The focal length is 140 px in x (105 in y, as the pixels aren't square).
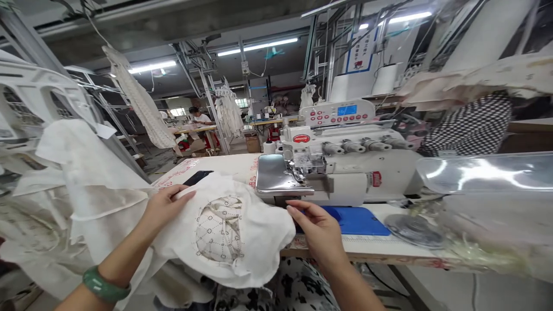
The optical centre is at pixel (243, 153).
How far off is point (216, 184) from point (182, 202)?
0.08 m

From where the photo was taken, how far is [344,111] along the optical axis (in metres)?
0.32

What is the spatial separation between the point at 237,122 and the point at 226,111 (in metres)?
0.36

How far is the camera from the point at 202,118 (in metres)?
2.90

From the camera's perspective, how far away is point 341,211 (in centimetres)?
29.9

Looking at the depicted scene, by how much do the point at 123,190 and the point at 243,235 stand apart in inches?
10.46

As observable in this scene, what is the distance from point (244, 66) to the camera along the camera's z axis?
1.88 metres

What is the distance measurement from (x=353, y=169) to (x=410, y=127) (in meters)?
0.16

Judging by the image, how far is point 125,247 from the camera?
0.654ft

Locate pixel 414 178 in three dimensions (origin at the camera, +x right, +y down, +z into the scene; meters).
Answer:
(0.364, 0.071, 0.287)

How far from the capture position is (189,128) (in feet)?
7.66

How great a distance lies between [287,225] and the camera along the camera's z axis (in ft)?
0.77

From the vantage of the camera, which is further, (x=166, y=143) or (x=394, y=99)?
(x=166, y=143)

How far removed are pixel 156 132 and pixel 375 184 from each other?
1431mm

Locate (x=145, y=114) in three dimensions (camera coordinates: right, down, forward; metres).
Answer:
(-0.810, -0.429, 1.113)

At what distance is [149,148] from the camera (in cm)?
414.2

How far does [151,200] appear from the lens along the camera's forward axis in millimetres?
247

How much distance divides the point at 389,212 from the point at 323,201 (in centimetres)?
12.8

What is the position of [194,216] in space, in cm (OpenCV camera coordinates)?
(-10.5, 17.6, 28.6)
